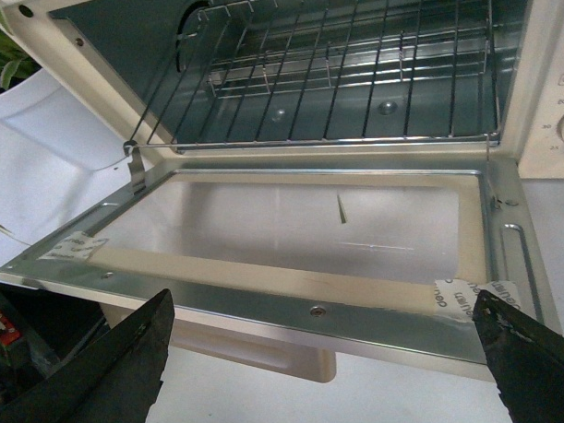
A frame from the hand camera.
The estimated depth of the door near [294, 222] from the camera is 30.4 cm.
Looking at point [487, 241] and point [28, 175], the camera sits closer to point [487, 241].
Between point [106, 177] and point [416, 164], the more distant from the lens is point [106, 177].
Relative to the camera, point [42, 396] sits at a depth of 6.2 cm.
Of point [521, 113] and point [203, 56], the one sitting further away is point [203, 56].
